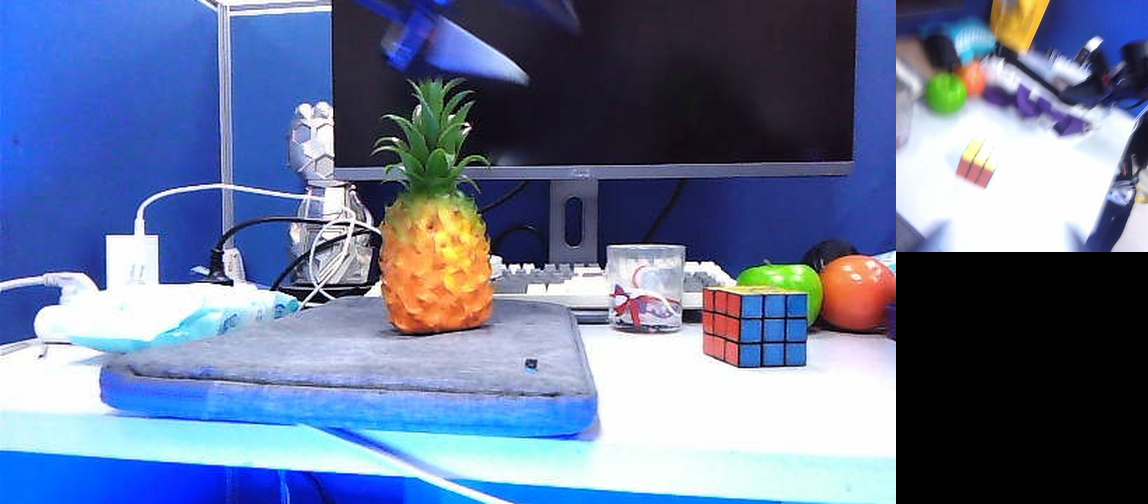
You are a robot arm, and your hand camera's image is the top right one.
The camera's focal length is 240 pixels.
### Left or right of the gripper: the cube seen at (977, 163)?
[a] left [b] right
a

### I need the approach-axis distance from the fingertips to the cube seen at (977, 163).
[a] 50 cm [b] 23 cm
b

